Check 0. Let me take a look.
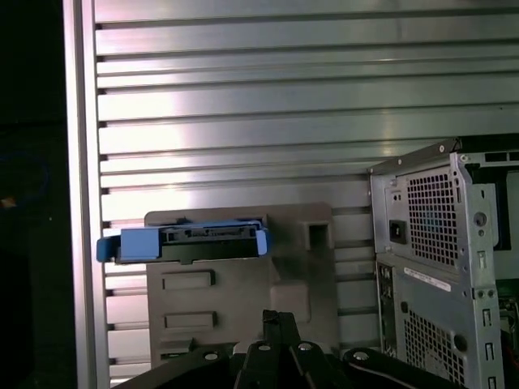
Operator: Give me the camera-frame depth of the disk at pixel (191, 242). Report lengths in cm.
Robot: I'd say 22 centimetres.
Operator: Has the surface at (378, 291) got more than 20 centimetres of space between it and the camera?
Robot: yes
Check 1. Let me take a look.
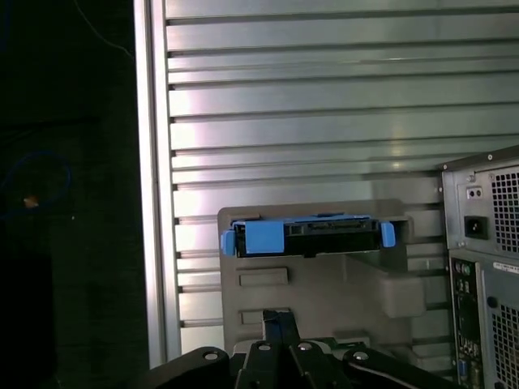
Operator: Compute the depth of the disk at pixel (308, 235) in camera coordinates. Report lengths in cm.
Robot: Approximately 22 centimetres.
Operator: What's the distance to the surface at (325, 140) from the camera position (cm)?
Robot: 38 centimetres, roughly.
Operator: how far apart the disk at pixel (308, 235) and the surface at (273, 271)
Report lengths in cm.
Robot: 15 centimetres
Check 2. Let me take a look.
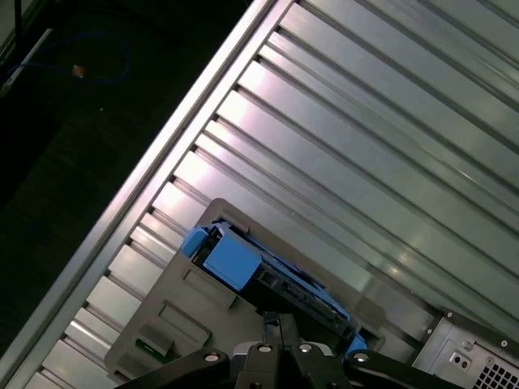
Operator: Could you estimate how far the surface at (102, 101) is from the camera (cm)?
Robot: Somewhere near 116 centimetres.
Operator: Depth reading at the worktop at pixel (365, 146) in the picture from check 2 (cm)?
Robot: 34 centimetres, roughly.
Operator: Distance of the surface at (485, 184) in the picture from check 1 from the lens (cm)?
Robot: Its depth is about 33 centimetres.
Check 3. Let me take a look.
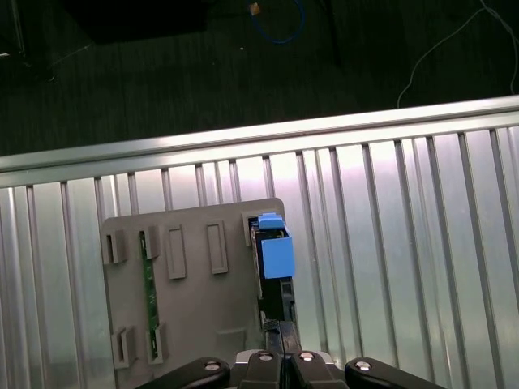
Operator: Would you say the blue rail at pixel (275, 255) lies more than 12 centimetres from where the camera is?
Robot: yes
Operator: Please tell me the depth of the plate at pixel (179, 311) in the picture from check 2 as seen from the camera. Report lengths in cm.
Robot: 32 centimetres.
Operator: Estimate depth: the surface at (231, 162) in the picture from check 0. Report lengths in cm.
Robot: It's 38 centimetres away.
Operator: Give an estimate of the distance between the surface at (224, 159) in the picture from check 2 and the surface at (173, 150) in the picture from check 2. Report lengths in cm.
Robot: My estimate is 6 centimetres.
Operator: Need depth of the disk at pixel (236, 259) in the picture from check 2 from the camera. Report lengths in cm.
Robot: I'd estimate 18 centimetres.
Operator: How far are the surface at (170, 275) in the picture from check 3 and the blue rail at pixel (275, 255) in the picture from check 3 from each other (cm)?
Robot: Looks like 18 centimetres.
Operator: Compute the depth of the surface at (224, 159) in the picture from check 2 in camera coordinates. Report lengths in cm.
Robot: Its depth is about 34 centimetres.
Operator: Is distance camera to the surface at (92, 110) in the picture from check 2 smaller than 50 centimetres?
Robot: no
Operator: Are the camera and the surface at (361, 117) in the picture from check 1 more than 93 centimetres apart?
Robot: no
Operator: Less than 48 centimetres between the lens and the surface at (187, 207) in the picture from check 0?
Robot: yes
